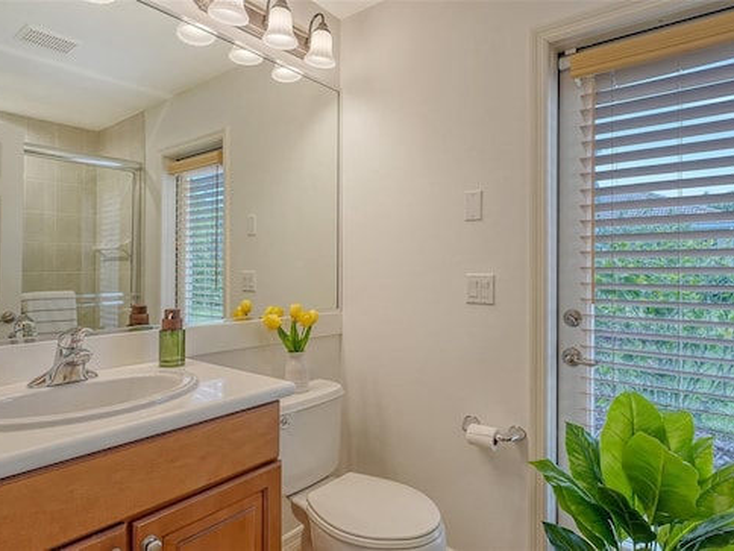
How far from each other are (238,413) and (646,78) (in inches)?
60.5

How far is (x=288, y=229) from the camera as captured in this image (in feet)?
6.32

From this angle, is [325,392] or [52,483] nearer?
[52,483]

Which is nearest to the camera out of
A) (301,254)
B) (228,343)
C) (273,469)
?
(273,469)

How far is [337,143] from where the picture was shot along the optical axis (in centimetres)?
206

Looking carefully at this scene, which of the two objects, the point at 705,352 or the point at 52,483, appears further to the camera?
the point at 705,352

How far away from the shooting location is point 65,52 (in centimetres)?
130

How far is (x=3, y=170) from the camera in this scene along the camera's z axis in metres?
1.20

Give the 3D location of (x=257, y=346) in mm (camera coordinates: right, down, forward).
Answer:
(-407, 266, 1723)

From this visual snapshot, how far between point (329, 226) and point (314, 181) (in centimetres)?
21

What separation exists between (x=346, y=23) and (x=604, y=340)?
1709 mm

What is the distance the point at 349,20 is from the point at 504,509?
209 centimetres

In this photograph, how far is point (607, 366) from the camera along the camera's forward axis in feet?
4.77

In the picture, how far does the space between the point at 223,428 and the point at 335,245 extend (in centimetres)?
114

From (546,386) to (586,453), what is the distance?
0.37m

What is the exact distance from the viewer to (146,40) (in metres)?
1.45

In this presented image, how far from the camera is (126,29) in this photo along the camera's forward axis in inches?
55.5

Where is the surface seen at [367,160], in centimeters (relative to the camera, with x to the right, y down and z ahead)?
(1, -50, 196)

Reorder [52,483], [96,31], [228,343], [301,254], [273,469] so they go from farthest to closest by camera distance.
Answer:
[301,254] > [228,343] > [96,31] > [273,469] > [52,483]

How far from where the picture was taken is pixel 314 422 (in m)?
1.62

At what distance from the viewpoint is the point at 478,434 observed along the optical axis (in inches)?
61.2

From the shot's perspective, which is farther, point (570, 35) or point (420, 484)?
point (420, 484)

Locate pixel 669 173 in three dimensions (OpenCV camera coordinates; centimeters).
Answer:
(93, -31, 135)
